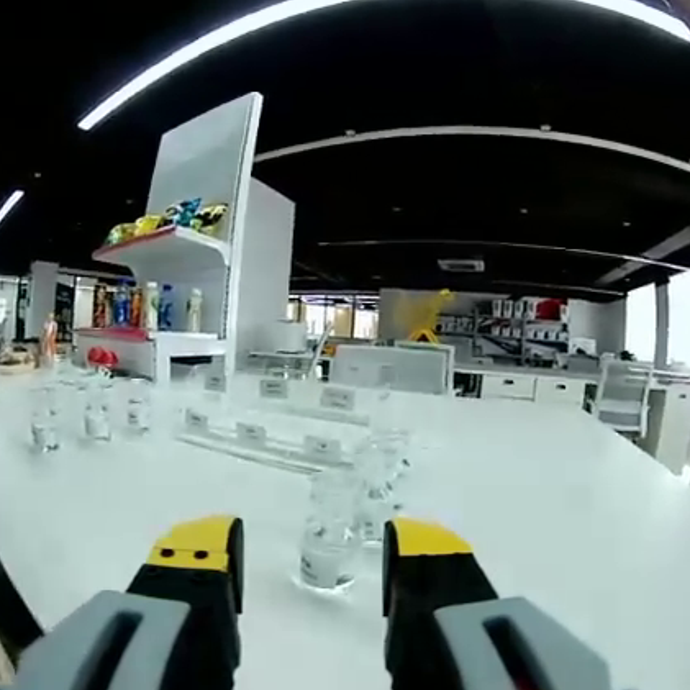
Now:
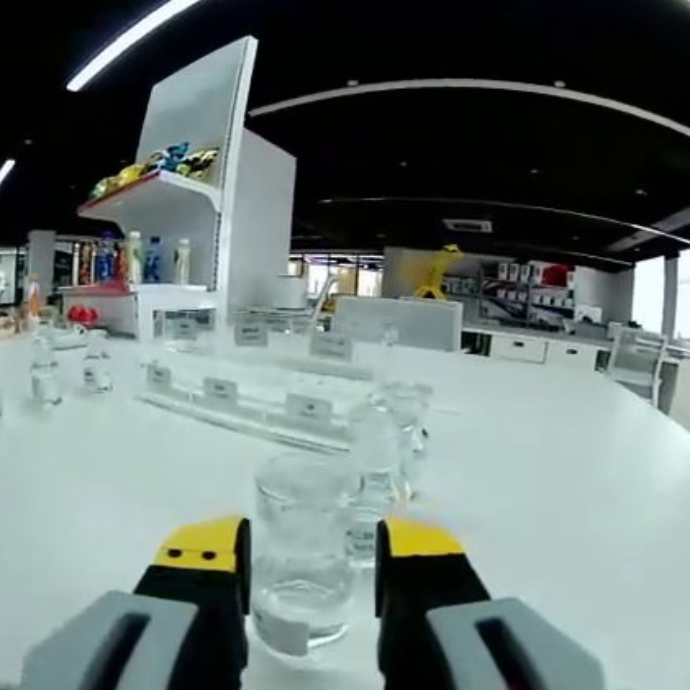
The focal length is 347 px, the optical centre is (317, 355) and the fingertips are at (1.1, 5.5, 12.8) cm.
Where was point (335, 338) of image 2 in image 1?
[339, 392]
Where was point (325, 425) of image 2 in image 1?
[333, 459]
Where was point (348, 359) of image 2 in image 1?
[350, 409]
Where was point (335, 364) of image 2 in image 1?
[338, 412]
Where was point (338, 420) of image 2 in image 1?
[346, 457]
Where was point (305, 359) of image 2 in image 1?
[315, 408]
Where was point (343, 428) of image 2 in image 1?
[350, 464]
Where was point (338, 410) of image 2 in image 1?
[345, 449]
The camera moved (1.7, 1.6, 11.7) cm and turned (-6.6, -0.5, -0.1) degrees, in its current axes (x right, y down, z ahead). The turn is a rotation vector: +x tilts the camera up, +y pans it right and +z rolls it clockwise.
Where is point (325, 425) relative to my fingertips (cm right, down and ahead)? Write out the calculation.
Match in image 1: (333, 459)
Lens distortion: too large to triangulate
Depth by eye ≈ 34.0 cm
Right of the camera = (x - centre x) · depth / focal length = (325 - 317) · 34.0 / 347 = 0.8 cm
Down from the camera = (y - centre y) · depth / focal length = (425 - 355) · 34.0 / 347 = 6.9 cm
From the fingertips = (right, down, depth) - fingertips = (0.8, 6.9, 34.0) - (1.1, 5.5, 12.8) = (-0.3, 1.4, 21.2) cm
Would the fingertips close on that exact spot? no
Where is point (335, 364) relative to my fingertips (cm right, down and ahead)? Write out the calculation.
Match in image 1: (338, 412)
Lens distortion: small
With the camera's turn undone = (338, 412) rotated by (6.6, 0.5, 0.1) degrees = (341, 372)
Parallax in y = 372 - 364 = 8 px, too small to triangulate
Depth by eye ≈ 37.4 cm
Right of the camera = (x - centre x) · depth / focal length = (335 - 317) · 37.4 / 347 = 1.9 cm
Down from the camera = (y - centre y) · depth / focal length = (364 - 355) · 37.4 / 347 = 1.0 cm
From the fingertips = (right, down, depth) - fingertips = (1.9, 1.0, 37.4) - (1.1, 5.5, 12.8) = (0.8, -4.5, 24.6) cm
Would the fingertips close on that exact spot? no
